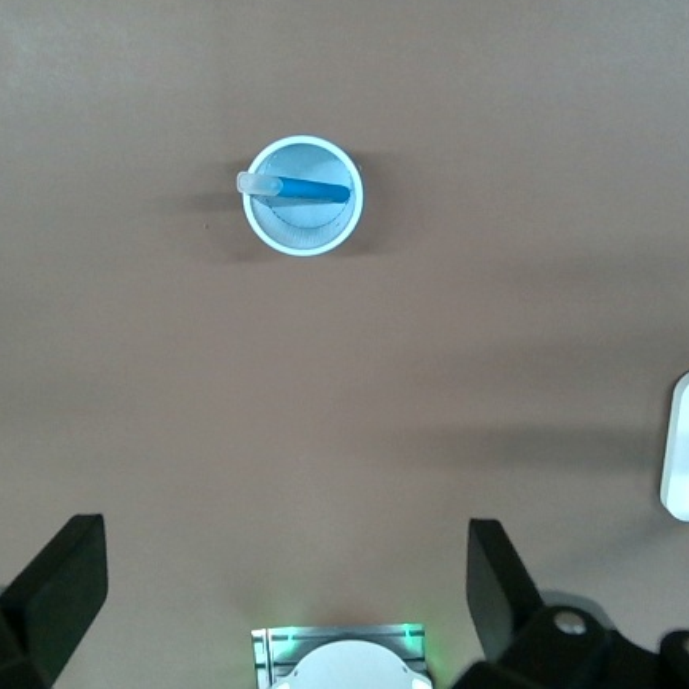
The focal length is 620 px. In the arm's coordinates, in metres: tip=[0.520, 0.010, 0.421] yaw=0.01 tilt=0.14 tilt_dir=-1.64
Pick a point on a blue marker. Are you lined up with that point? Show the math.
Blue marker: pixel (301, 190)
Going straight down, the gripper lands at: (321, 256)
Error right in the picture ≈ -0.013 m
Error up in the picture ≈ 0.066 m
Picture right, in the arm's axes = (cos(yaw), sin(yaw)) = (cos(0.01), sin(0.01)) = (1.000, 0.010)
Picture up, in the arm's axes = (-sin(yaw), cos(yaw)) = (-0.010, 1.000)
Move = error right × picture right + error up × picture up = -0.013 × (1.000, 0.010) + 0.066 × (-0.010, 1.000) = (-0.014, 0.066) m
Goal = tip + move = (0.520, 0.010) + (-0.014, 0.066) = (0.506, 0.076) m
Distance to move = √((-0.014)² + 0.066²) = 0.067 m
Lined up (within 0.02 m)? 0.067 ≥ 0.02, so no
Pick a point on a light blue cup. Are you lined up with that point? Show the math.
Light blue cup: pixel (306, 233)
Going straight down, the gripper lands at: (321, 256)
Error right in the picture ≈ -0.012 m
Error up in the picture ≈ 0.025 m
Picture right, in the arm's axes = (cos(yaw), sin(yaw)) = (cos(0.01), sin(0.01)) = (1.000, 0.010)
Picture up, in the arm's axes = (-sin(yaw), cos(yaw)) = (-0.010, 1.000)
Move = error right × picture right + error up × picture up = -0.012 × (1.000, 0.010) + 0.025 × (-0.010, 1.000) = (-0.012, 0.025) m
Goal = tip + move = (0.520, 0.010) + (-0.012, 0.025) = (0.508, 0.035) m
Distance to move = √((-0.012)² + 0.025²) = 0.028 m
Lined up (within 0.02 m)? 0.028 ≥ 0.02, so no
